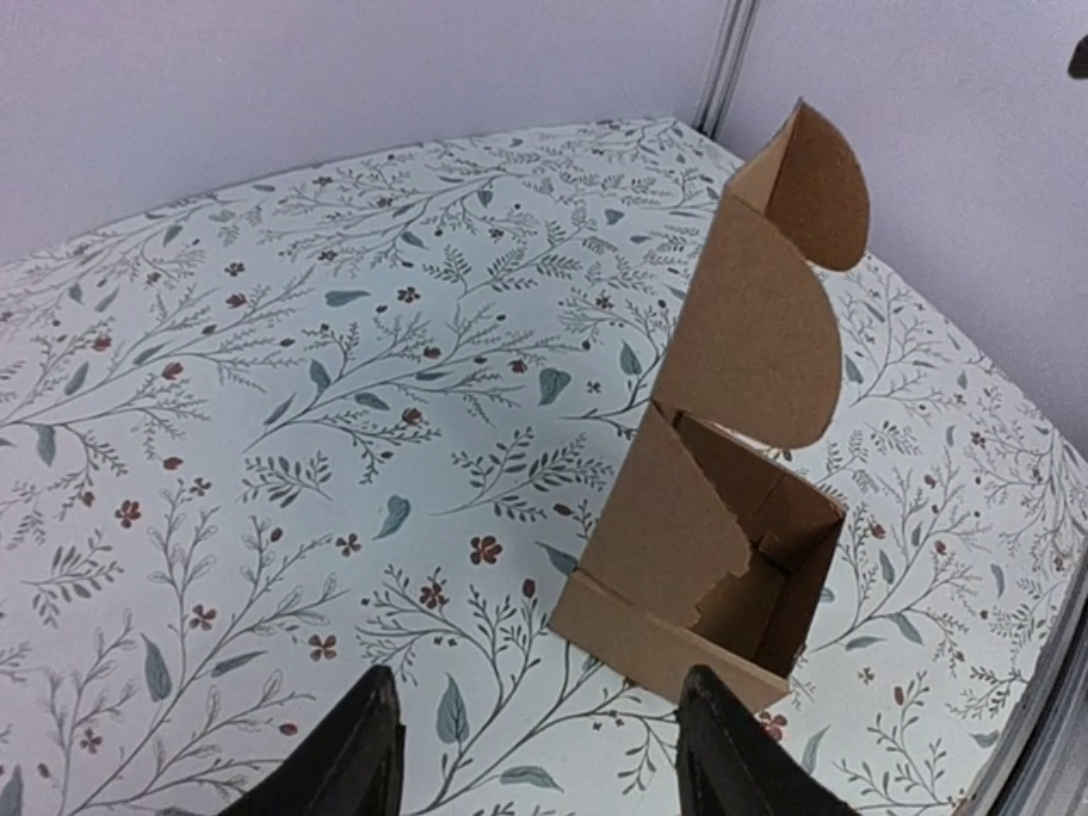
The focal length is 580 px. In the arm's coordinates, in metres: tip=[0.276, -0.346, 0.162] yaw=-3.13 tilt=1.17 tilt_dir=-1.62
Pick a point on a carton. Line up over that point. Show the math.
Carton: at (704, 565)
Where the gripper would land: (481, 772)
Offset right in the picture ≈ 0.059 m
Offset up in the picture ≈ 0.052 m
Picture right, in the arm's axes = (cos(yaw), sin(yaw)) = (cos(-3.13), sin(-3.13)) = (-1.000, -0.012)
Picture up, in the arm's axes = (-sin(yaw), cos(yaw)) = (0.012, -1.000)
Move = offset right × picture right + offset up × picture up = 0.059 × (-1.000, -0.012) + 0.052 × (0.012, -1.000) = (-0.058, -0.053) m
New position = tip + move = (0.276, -0.346) + (-0.058, -0.053) = (0.218, -0.399) m
Length of the move = √((-0.058)² + (-0.053)²) = 0.079 m
Lined up to begin with (within 0.02 m)? 0.079 ≥ 0.02, so no
